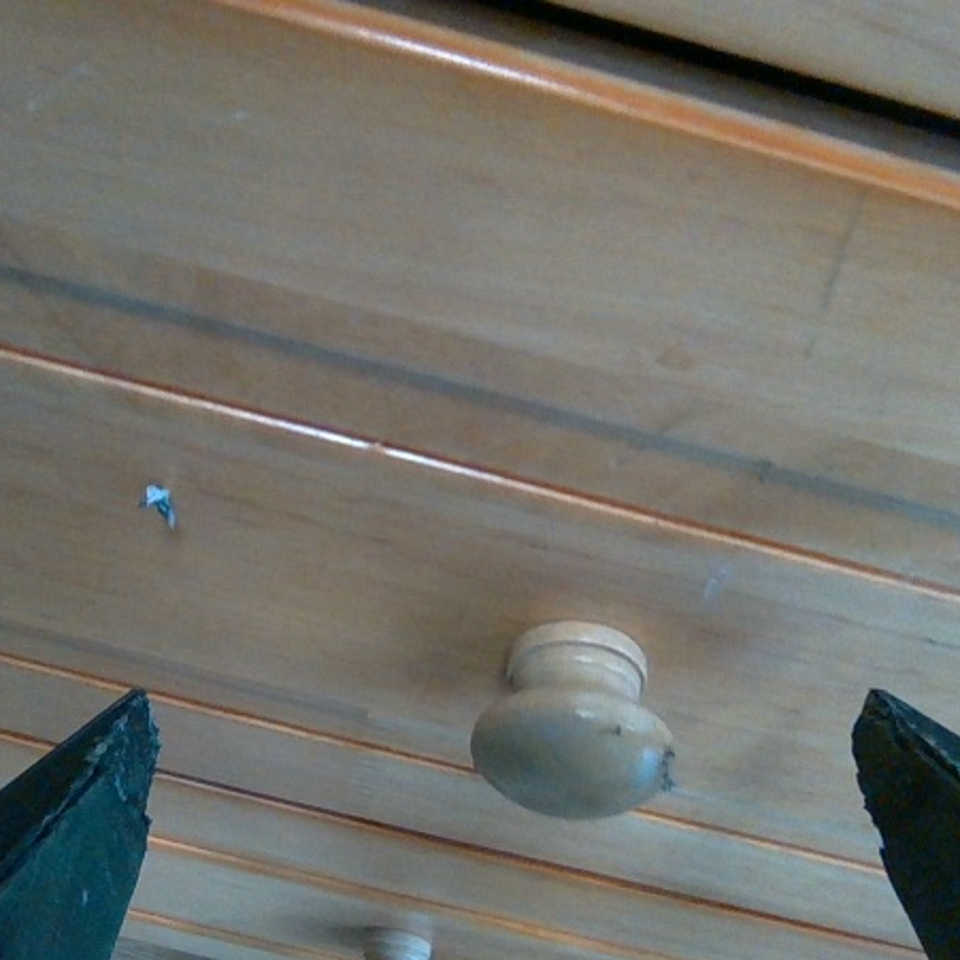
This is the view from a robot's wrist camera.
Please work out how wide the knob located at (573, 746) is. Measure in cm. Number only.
2.2
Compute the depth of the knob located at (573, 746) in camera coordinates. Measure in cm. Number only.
10.1
